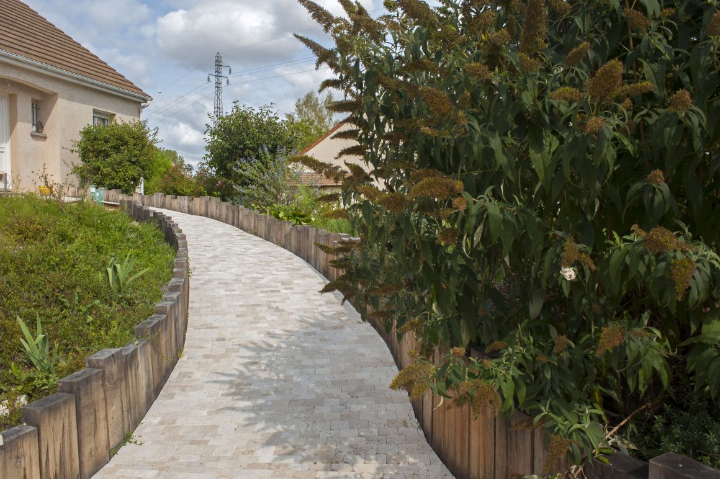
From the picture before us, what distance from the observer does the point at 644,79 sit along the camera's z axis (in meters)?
2.42

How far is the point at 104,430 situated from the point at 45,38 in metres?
18.3

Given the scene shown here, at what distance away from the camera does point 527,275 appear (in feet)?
8.80

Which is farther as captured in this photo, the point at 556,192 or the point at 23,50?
the point at 23,50

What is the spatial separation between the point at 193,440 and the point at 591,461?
3.33m

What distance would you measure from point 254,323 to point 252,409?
9.15 ft

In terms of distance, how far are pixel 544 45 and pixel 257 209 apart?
1682cm

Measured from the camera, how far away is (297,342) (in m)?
7.20

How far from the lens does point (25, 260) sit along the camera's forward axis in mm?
6945

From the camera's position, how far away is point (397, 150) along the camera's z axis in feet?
9.00

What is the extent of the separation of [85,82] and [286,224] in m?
9.46

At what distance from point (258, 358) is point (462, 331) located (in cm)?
443

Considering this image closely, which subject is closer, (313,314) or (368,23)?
(368,23)

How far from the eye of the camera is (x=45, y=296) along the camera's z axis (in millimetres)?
6402

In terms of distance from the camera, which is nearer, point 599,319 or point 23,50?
point 599,319

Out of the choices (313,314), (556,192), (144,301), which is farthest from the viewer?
(313,314)

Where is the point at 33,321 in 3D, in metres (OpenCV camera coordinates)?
(-3.37, 0.85, 5.90)

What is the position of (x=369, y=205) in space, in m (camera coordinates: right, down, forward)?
(0.04, -0.15, 2.45)

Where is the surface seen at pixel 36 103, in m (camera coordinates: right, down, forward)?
(-10.01, -4.19, 17.66)

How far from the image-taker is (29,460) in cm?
348

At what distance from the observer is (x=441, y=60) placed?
8.79ft

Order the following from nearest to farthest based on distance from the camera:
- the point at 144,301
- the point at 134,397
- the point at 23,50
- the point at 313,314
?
the point at 134,397, the point at 144,301, the point at 313,314, the point at 23,50

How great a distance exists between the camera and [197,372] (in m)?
6.27
